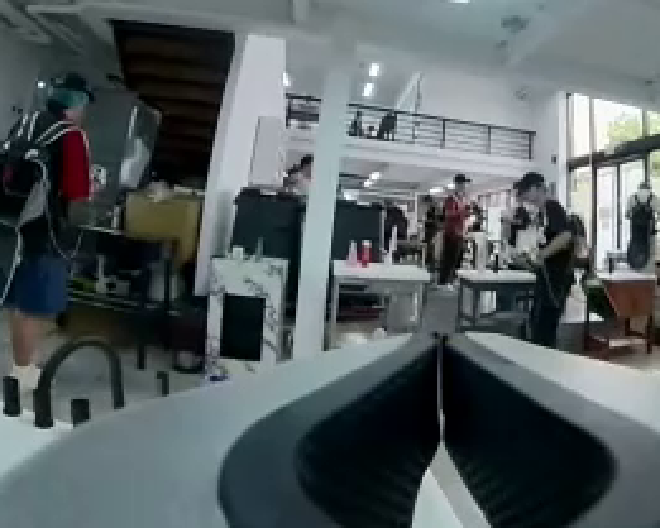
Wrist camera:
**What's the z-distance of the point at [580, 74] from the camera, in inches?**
Depth: 113.8 inches.

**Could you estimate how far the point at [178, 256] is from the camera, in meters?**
That's 3.109 meters.

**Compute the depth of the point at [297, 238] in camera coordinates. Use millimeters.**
The point at [297, 238] sits about 3403 millimeters away.

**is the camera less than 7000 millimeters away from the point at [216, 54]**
yes

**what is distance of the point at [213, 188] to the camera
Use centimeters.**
319.7 centimeters, roughly.

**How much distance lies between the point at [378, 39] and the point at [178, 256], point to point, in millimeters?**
roughly 2414 millimeters

